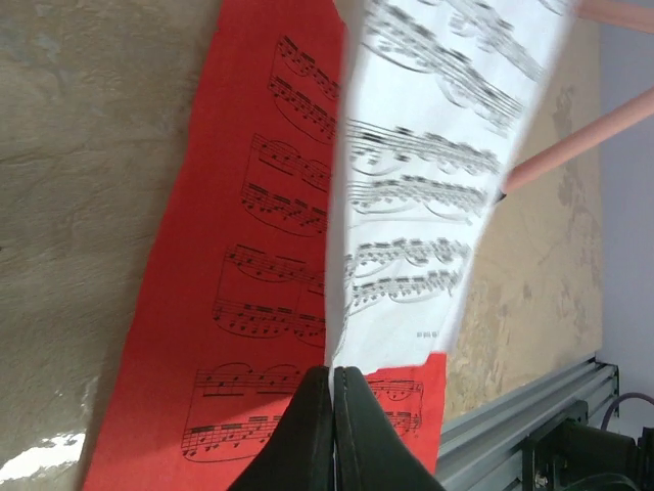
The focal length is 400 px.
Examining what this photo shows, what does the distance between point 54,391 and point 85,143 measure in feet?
0.239

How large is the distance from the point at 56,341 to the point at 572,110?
0.597 m

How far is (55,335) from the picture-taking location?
0.373ft

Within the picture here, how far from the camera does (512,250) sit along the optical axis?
1.175ft

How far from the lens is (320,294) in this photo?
0.184m

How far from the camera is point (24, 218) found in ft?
0.358

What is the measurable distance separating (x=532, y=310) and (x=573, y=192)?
0.210 metres

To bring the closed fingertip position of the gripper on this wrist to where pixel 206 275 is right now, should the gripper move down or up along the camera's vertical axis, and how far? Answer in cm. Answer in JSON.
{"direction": "up", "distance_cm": 2.3}

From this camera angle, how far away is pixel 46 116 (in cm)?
11.3

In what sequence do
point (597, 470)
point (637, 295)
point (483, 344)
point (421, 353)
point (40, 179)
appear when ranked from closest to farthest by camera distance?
point (40, 179), point (421, 353), point (483, 344), point (597, 470), point (637, 295)

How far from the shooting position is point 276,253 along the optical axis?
0.167 meters

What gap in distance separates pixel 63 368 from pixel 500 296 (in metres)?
0.314

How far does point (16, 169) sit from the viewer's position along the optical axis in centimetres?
10.8

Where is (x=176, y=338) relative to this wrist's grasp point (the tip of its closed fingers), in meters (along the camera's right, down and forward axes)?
(-0.054, -0.002, 0.042)

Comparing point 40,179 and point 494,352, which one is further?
point 494,352

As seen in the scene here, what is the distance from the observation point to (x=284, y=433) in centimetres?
6.2

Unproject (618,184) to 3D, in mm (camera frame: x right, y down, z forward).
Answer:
(488, -104, 663)

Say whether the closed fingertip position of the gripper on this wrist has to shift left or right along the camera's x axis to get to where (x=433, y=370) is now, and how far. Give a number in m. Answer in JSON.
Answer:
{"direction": "right", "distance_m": 0.065}

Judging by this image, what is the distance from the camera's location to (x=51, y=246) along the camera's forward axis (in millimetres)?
113

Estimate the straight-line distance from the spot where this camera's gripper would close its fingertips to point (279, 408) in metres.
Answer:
0.082

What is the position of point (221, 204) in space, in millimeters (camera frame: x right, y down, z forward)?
(-40, -16, 149)

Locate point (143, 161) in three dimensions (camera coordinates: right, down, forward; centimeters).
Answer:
(-6.1, -2.8, 13.1)

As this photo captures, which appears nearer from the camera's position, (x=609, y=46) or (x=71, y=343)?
(x=71, y=343)

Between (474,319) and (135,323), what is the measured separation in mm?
247

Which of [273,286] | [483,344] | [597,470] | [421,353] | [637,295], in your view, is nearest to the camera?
[273,286]

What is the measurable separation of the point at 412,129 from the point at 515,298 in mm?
266

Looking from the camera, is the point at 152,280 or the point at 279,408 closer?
the point at 152,280
